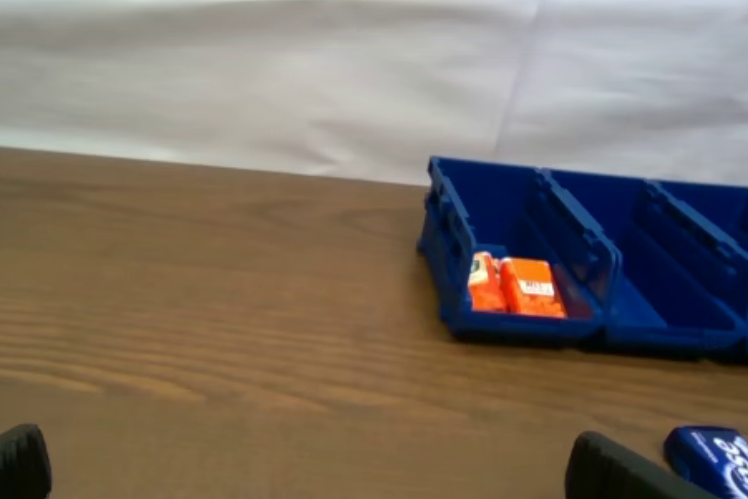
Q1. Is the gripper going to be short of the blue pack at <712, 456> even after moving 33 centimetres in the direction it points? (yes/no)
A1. no

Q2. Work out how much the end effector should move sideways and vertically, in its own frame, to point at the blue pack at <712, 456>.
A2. 0.21 metres right, then 0.14 metres down

